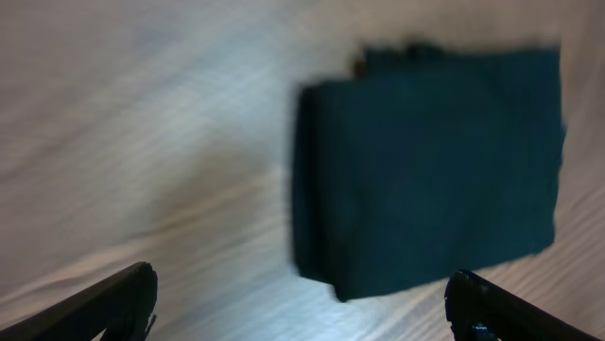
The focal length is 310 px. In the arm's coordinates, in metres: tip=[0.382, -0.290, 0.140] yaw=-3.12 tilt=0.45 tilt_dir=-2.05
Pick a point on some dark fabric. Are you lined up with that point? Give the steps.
Dark fabric: at (429, 141)
Where the gripper would land: (259, 203)
Offset right in the picture ~ 0.127 m
Offset up in the picture ~ 0.048 m
Picture right, in the arm's axes = (cos(yaw), sin(yaw)) = (cos(-3.12), sin(-3.12)) = (-1.000, -0.022)
Picture up, in the arm's axes = (-sin(yaw), cos(yaw)) = (0.022, -1.000)
Move = offset right * picture right + offset up * picture up = 0.127 * (-1.000, -0.022) + 0.048 * (0.022, -1.000) = (-0.126, -0.051) m
Goal = tip + move = (0.382, -0.290) + (-0.126, -0.051) = (0.256, -0.341) m
Length of the move = sqrt((-0.126)**2 + (-0.051)**2) = 0.136 m
Lined up (within 0.02 m)? 0.136 >= 0.02, so no
